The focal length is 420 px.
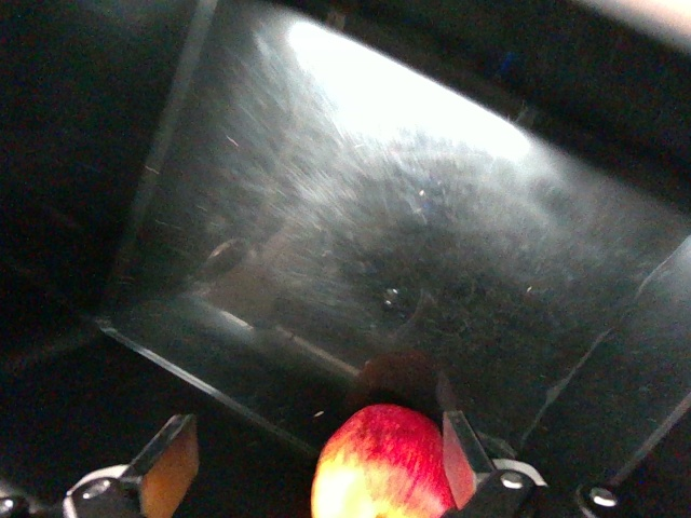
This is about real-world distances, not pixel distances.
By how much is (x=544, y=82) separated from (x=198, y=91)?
164 millimetres

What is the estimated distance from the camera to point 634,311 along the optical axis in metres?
0.20

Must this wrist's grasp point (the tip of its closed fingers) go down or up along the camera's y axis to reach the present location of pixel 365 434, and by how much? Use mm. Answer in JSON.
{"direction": "down", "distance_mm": 20}

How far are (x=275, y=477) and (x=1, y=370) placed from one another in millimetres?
149

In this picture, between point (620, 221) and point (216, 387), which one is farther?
point (216, 387)

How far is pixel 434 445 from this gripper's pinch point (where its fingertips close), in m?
0.07

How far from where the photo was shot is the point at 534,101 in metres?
0.18

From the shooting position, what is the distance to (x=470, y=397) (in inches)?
8.89

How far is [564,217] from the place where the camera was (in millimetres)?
195

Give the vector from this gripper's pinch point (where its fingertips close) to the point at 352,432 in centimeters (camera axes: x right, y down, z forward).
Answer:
(1.2, 2.2, 4.4)

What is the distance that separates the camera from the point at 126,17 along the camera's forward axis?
0.18 m

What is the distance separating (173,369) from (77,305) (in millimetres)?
66

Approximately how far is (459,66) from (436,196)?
0.06 metres

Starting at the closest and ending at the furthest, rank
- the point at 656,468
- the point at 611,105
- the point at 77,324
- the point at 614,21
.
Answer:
1. the point at 614,21
2. the point at 611,105
3. the point at 656,468
4. the point at 77,324

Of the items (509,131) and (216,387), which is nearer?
(509,131)

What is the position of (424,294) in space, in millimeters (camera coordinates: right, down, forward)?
(39, 16, 217)

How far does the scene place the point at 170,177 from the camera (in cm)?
23.0

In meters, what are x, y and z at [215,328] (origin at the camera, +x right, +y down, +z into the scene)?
(-0.079, 0.038, 0.247)

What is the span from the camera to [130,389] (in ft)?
0.78

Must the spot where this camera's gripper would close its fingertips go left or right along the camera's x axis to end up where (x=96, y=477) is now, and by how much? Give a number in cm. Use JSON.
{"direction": "left", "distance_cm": 5.4}

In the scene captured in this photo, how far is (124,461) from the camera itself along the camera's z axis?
202 mm

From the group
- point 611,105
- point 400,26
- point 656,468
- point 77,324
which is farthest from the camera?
point 77,324

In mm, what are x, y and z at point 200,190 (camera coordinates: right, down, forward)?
(-81, -40, 228)

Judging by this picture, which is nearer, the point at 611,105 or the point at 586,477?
the point at 611,105

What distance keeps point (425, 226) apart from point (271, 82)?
10.5cm

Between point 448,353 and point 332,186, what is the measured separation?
0.11 m

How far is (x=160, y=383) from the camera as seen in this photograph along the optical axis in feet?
0.81
